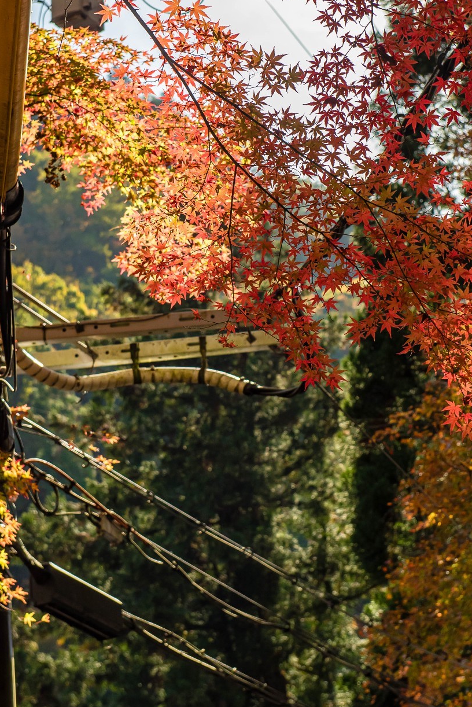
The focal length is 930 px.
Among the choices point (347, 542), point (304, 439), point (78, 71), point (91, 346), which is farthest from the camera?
point (304, 439)

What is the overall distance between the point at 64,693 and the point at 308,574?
17.2ft

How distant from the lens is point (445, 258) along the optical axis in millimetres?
3584

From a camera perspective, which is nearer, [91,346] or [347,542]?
[91,346]

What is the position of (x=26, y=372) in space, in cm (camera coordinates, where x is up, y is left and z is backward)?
(-13, 143, -637)

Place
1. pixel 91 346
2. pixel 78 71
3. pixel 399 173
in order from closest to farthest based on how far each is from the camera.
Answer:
1. pixel 399 173
2. pixel 78 71
3. pixel 91 346

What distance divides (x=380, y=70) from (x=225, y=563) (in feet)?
53.6

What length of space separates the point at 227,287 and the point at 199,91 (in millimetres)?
799

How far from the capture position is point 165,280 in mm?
4288

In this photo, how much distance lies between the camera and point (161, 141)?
500 centimetres

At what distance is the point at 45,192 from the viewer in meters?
48.8

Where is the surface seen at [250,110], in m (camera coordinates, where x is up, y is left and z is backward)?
(0.93, -0.05, -3.51)

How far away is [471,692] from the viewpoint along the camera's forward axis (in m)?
11.8

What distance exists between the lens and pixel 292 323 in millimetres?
3717

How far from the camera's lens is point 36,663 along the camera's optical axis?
726 inches

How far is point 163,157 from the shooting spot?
5118 millimetres

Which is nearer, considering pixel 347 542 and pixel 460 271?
pixel 460 271

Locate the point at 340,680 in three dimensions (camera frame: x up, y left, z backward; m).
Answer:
(-6.03, -1.93, -17.72)

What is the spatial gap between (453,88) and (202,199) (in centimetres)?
113

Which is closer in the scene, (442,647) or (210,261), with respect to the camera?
(210,261)

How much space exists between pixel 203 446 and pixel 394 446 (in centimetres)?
581

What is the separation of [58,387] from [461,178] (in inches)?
265

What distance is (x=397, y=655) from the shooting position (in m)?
11.4
